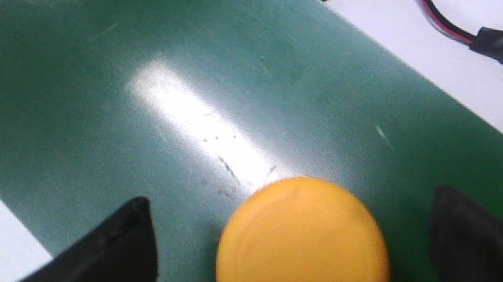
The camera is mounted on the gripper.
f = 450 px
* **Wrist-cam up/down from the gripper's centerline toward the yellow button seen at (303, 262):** down
